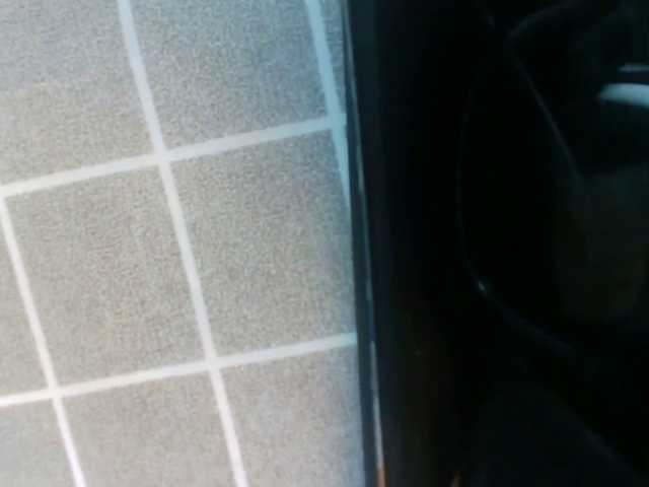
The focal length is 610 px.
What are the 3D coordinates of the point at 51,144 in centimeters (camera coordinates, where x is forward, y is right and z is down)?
(13.9, -6.0, -2.4)

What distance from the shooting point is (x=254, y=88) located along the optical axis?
0.437ft

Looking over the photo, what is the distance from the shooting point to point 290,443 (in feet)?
0.474

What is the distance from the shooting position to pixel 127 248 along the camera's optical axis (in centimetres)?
14.1

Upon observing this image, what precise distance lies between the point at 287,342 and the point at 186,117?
5.6cm

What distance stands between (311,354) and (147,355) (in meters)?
0.039

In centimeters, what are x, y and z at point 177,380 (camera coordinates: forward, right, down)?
(14.5, -3.3, 3.1)

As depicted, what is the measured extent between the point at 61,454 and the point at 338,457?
0.067 meters

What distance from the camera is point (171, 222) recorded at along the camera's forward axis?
13.9cm

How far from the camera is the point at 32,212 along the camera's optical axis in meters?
0.142

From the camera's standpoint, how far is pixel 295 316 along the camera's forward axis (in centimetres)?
14.0

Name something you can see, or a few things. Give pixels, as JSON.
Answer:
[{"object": "glasses", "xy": [527, 203]}]

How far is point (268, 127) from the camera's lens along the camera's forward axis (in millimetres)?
134

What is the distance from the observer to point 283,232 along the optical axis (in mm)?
137
